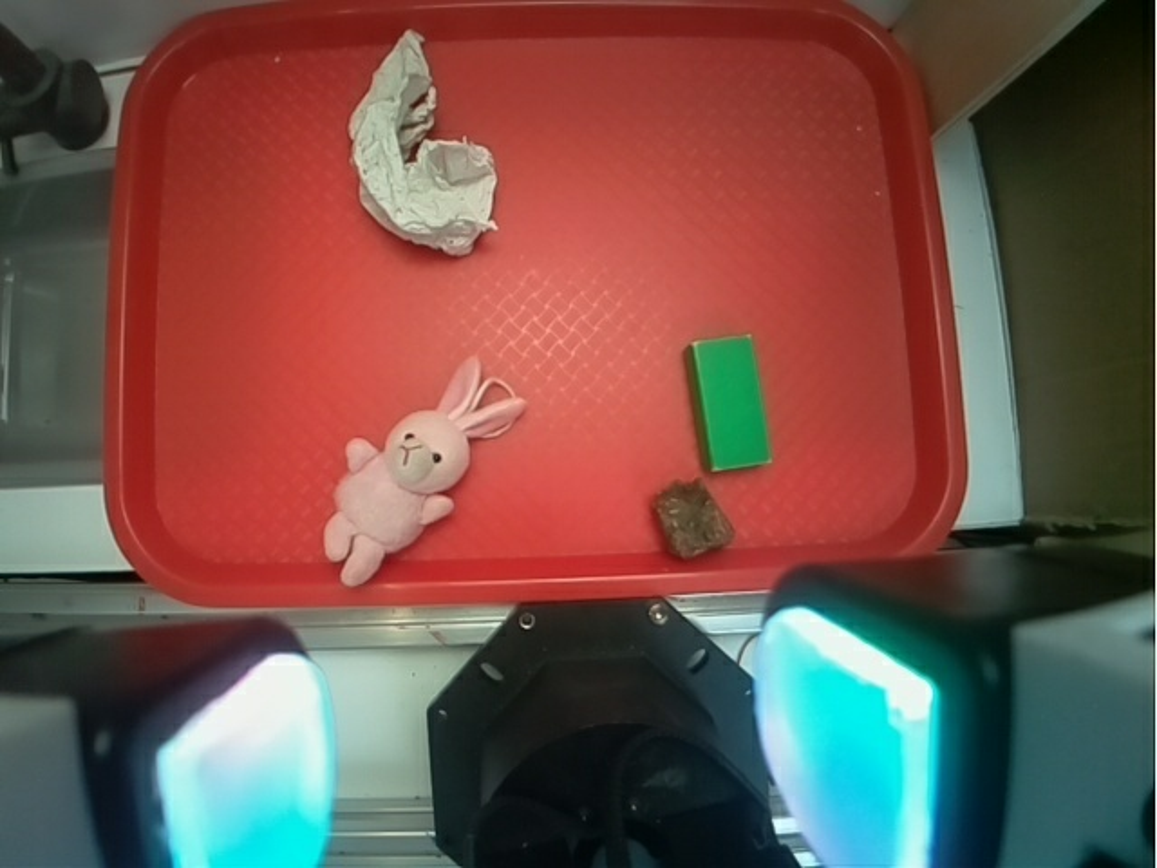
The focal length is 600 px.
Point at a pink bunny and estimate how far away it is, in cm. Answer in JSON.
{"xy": [413, 471], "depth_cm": 25.6}
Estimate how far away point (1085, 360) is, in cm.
26.3
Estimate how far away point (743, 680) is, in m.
0.266
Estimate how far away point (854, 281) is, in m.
0.299
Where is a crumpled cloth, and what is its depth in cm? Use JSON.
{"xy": [420, 152], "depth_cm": 26.7}
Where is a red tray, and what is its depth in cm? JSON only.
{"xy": [545, 575], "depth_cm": 27.4}
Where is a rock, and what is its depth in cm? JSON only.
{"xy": [691, 518], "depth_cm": 26.5}
